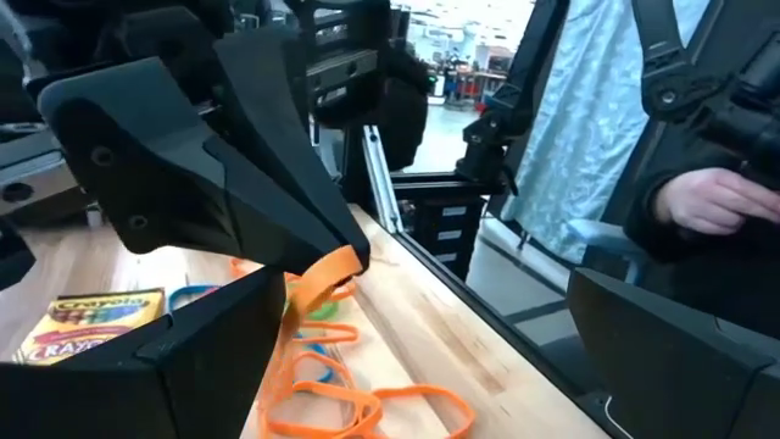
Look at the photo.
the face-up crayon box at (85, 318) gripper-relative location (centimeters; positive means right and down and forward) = [-22.4, 10.0, 13.5]
